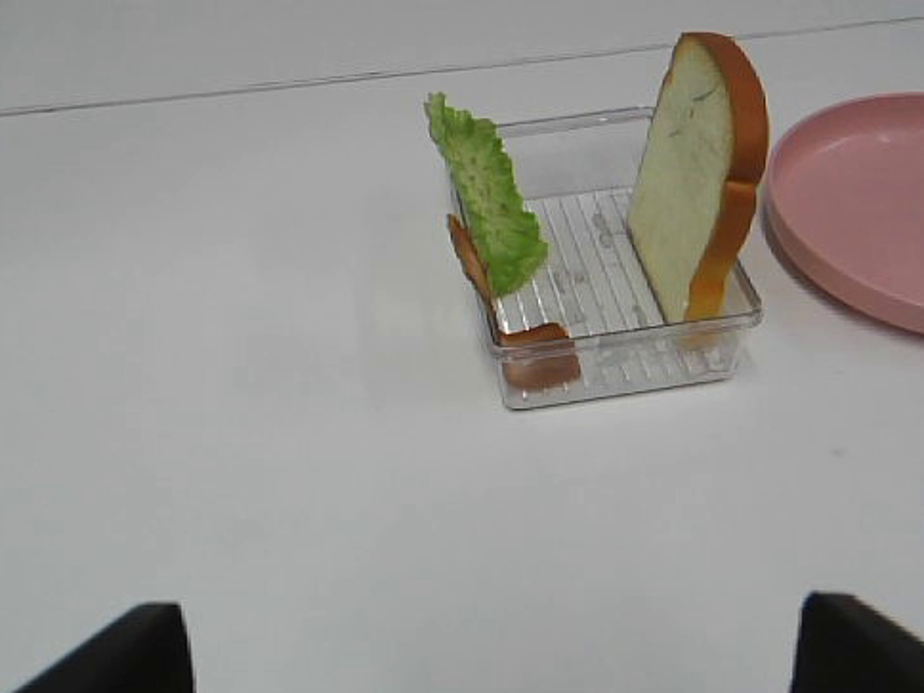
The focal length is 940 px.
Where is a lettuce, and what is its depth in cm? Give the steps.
Location: (506, 237)
Opposite edges: (457, 110), (524, 283)
Span in pixels = sqrt((524 - 457)^2 + (283 - 110)^2) = 186 px
True span: about 10.0 cm
Depth = focal length * true span / span in pixels = 940 * 10.0 / 186 = 50.5 cm
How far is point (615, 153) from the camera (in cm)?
58.5
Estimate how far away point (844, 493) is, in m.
0.44
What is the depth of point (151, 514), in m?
0.44
